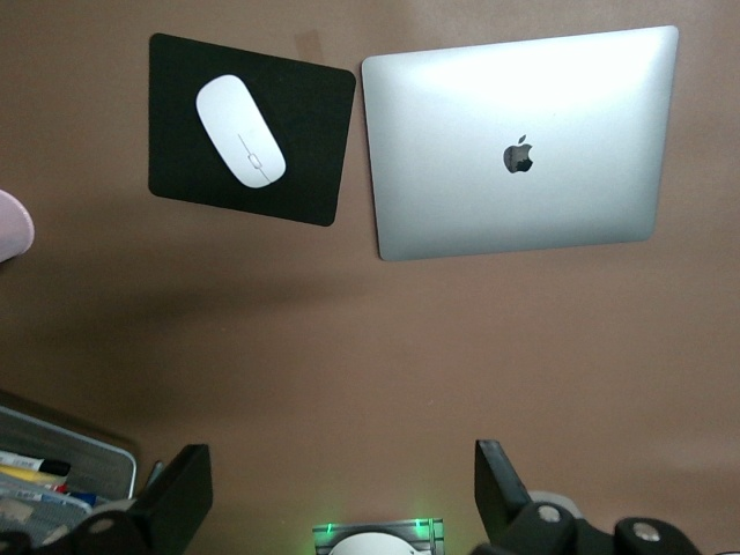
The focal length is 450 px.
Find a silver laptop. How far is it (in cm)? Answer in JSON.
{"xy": [515, 145], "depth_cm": 45.6}
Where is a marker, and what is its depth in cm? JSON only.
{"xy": [60, 465], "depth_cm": 57.8}
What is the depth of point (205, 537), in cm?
67.7
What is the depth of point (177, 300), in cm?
53.5
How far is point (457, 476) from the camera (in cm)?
62.4
